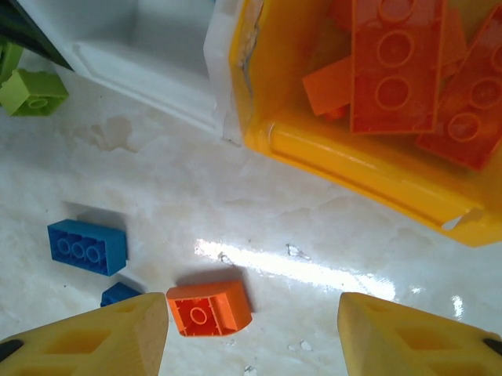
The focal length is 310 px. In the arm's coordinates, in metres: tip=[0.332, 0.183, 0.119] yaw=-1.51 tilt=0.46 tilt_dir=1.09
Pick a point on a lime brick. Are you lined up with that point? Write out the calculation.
Lime brick: pixel (31, 92)
Where the gripper would land: (319, 212)
Error right in the image: about -0.198 m
Error up in the image: about 0.077 m
Image right, in the arm's axes = (cos(yaw), sin(yaw)) = (cos(-1.51), sin(-1.51)) = (0.061, -0.998)
Image up, in the arm's axes = (-sin(yaw), cos(yaw)) = (0.998, 0.061)
Move = error right * image right + error up * image up = -0.198 * (0.061, -0.998) + 0.077 * (0.998, 0.061) = (0.065, 0.202) m
Target = tip + move = (0.332, 0.183) + (0.065, 0.202) = (0.397, 0.385) m
Distance to move = sqrt(0.065^2 + 0.202^2) = 0.212 m
Lined up (within 0.02 m)? 0.212 >= 0.02, so no
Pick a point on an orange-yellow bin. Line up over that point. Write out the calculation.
Orange-yellow bin: pixel (369, 168)
Where the gripper would land: (319, 212)
Error right in the image: about 0.028 m
Error up in the image: about 0.035 m
Image right, in the arm's axes = (cos(yaw), sin(yaw)) = (cos(-1.51), sin(-1.51)) = (0.061, -0.998)
Image up, in the arm's axes = (-sin(yaw), cos(yaw)) = (0.998, 0.061)
Move = error right * image right + error up * image up = 0.028 * (0.061, -0.998) + 0.035 * (0.998, 0.061) = (0.037, -0.026) m
Target = tip + move = (0.332, 0.183) + (0.037, -0.026) = (0.369, 0.157) m
Distance to move = sqrt(0.037^2 + (-0.026)^2) = 0.045 m
Lined up already (within 0.02 m)? 0.045 >= 0.02, so no
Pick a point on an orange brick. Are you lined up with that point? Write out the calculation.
Orange brick: pixel (208, 308)
Where the gripper would land: (319, 212)
Error right in the image: about -0.069 m
Error up in the image: about -0.072 m
Image right, in the arm's axes = (cos(yaw), sin(yaw)) = (cos(-1.51), sin(-1.51)) = (0.061, -0.998)
Image up, in the arm's axes = (-sin(yaw), cos(yaw)) = (0.998, 0.061)
Move = error right * image right + error up * image up = -0.069 * (0.061, -0.998) + (-0.072) * (0.998, 0.061) = (-0.076, 0.064) m
Target = tip + move = (0.332, 0.183) + (-0.076, 0.064) = (0.256, 0.247) m
Distance to move = sqrt((-0.076)^2 + 0.064^2) = 0.099 m
Lined up (within 0.02 m)? 0.099 >= 0.02, so no
